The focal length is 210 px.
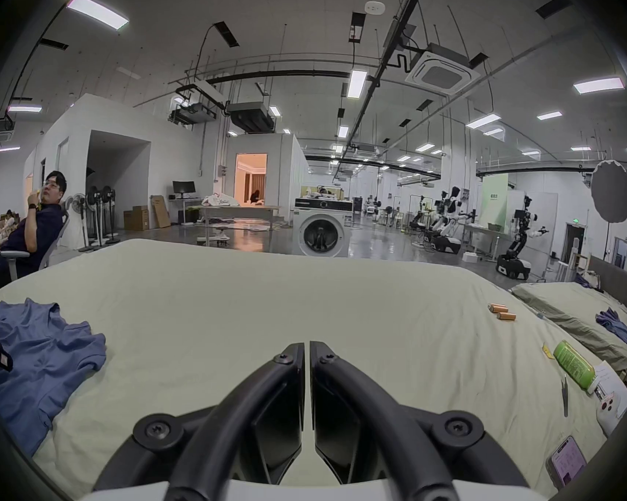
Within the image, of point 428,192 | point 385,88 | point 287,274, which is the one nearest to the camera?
point 287,274

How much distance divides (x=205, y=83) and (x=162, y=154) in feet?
7.802

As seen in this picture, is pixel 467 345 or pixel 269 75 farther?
pixel 269 75

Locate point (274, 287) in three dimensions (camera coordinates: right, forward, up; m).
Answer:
(-0.116, 0.609, -0.110)

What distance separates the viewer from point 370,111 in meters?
7.330

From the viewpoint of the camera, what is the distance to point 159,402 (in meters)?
0.181

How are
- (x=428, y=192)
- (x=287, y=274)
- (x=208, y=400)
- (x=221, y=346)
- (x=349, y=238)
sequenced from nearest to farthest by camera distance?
(x=208, y=400) → (x=221, y=346) → (x=287, y=274) → (x=349, y=238) → (x=428, y=192)

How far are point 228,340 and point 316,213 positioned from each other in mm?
1790

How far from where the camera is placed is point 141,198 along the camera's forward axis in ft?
13.730

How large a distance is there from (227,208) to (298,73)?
3.819 metres

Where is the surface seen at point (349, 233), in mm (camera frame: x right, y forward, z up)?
(364, 2111, 171)

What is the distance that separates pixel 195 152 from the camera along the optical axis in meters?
5.777

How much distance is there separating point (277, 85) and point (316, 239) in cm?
712.3

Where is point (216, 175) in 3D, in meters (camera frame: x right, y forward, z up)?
(-3.185, 6.155, 2.509)

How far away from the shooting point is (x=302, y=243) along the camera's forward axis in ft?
7.011

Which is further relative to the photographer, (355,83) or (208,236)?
(355,83)

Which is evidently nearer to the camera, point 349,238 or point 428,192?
point 349,238

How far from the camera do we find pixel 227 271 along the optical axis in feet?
2.300

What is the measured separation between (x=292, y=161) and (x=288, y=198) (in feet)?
4.199

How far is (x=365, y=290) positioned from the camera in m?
0.631

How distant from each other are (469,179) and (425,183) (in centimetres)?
187.3

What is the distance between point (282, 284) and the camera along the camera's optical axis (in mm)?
639

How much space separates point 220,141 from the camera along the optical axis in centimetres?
589.7
